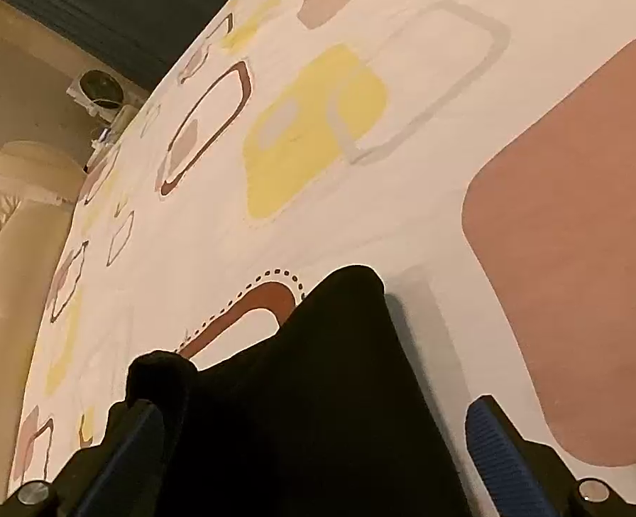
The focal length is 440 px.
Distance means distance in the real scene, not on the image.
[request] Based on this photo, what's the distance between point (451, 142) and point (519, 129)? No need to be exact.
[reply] 5 cm
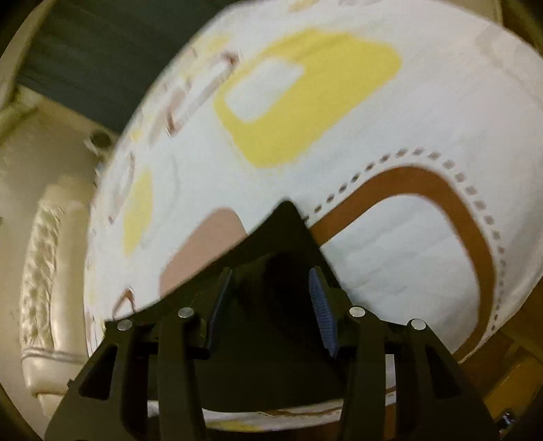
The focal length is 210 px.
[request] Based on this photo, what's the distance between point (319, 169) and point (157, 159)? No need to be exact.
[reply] 41 cm
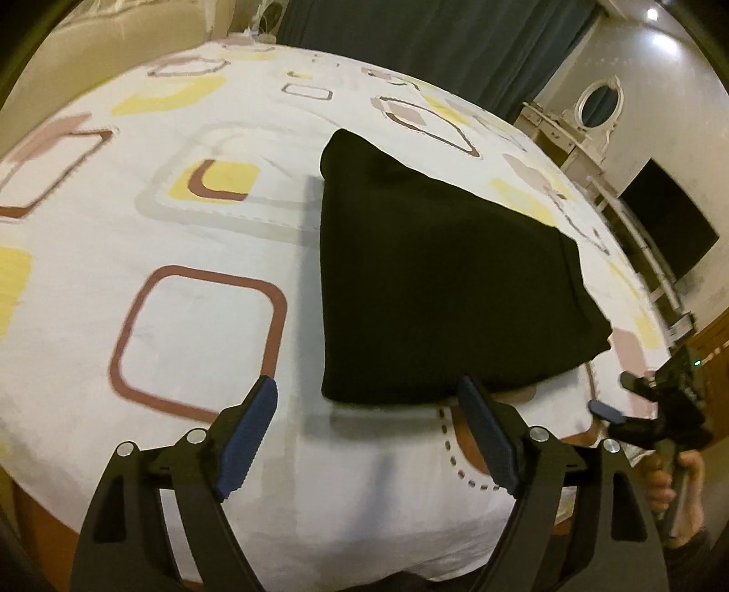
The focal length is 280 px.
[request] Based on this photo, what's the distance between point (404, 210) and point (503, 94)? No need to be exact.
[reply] 332 cm
